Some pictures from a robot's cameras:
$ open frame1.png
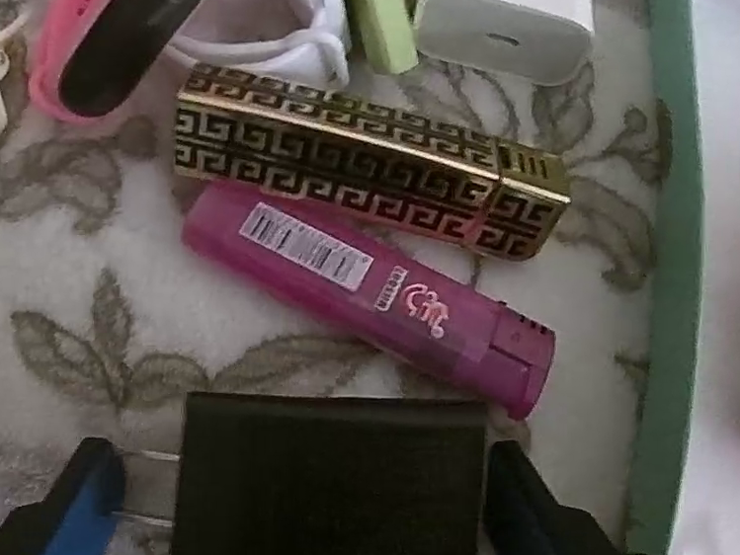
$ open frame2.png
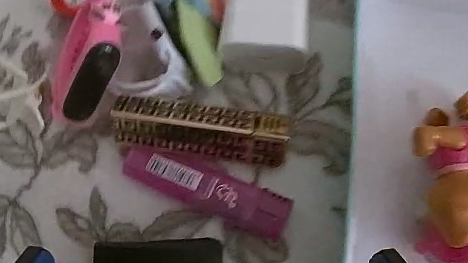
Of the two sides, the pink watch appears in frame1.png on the left.
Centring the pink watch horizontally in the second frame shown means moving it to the right.
